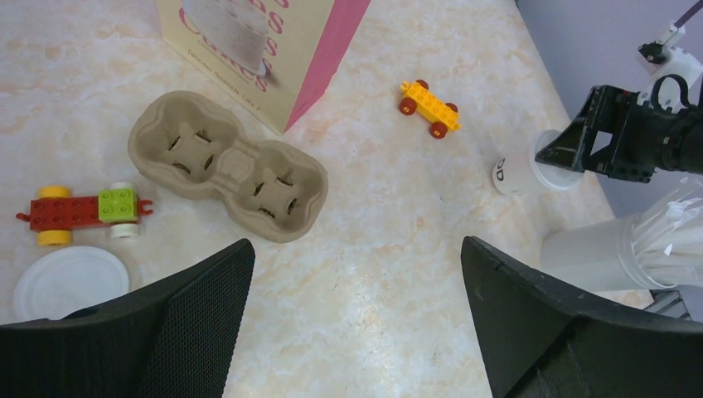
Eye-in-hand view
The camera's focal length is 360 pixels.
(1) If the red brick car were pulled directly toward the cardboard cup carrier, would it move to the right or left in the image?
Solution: right
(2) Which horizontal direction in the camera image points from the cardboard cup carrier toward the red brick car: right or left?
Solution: left
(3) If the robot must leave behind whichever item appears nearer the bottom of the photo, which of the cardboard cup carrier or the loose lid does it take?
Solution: the cardboard cup carrier
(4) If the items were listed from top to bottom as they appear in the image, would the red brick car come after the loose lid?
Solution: no
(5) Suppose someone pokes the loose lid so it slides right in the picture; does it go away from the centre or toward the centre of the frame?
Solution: toward the centre
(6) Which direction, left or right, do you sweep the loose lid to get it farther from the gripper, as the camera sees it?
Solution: left
